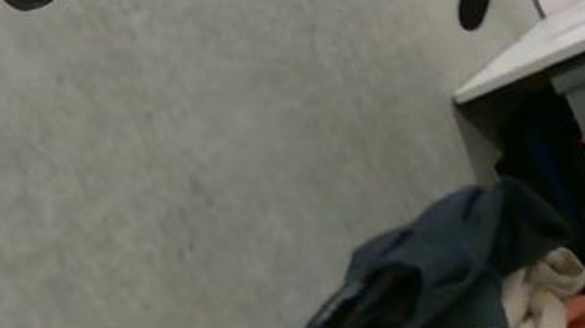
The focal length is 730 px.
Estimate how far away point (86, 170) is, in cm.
84.3
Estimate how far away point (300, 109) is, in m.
1.236
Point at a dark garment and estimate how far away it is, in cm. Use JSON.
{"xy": [418, 293], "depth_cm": 54.9}
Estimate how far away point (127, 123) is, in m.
0.915
